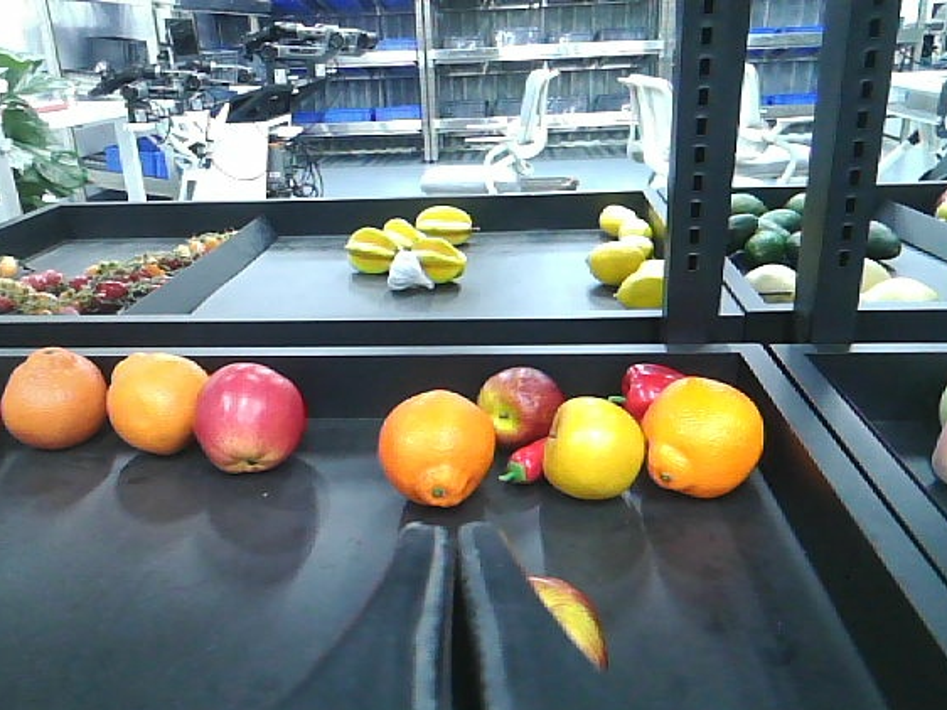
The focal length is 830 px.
If someone blew on the red apple from the side facing away from the middle of the photo, which way would it drift in the image, right or left?
Right

Would shoving the red apple rightward bring it closer to the middle of the picture?
Yes

Scanning the photo from top to bottom, do you reach the yellow fruit near (x=369, y=245) after the red apple?
No

If the photo were rotated 90 degrees clockwise, which would be further right: the red apple or the yellow fruit near (x=369, y=245)?
The yellow fruit

